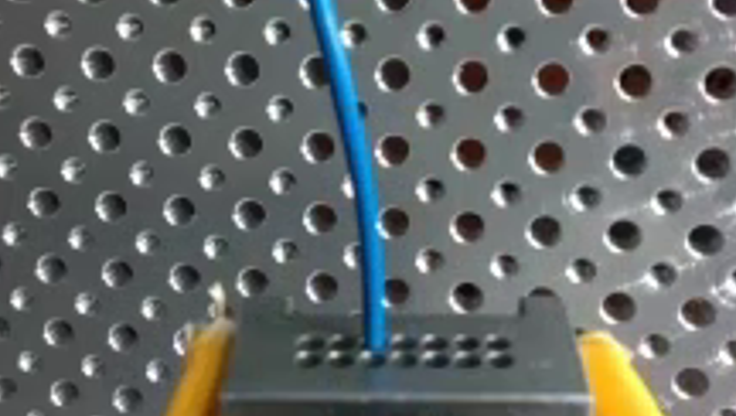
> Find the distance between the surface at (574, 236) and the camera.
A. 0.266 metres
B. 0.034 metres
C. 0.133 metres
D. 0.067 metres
A
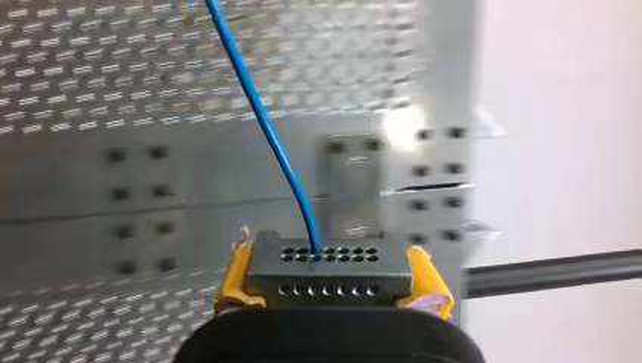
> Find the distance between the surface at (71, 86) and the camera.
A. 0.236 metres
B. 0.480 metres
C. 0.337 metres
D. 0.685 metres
C
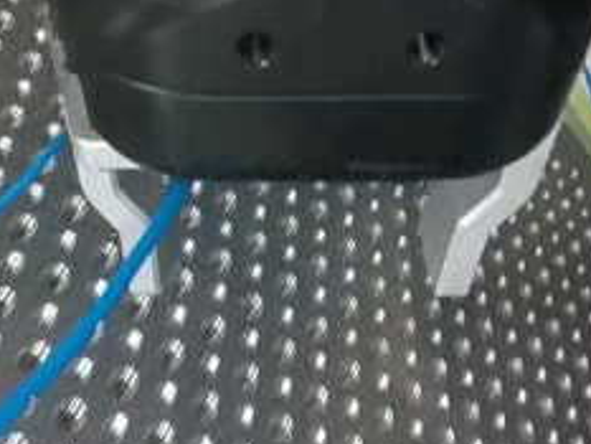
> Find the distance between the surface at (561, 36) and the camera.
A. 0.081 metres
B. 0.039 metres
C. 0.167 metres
A
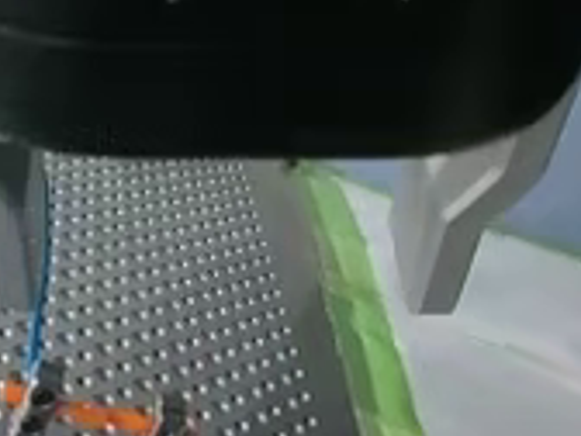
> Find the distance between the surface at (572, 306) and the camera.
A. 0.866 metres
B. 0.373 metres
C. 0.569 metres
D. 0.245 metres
A
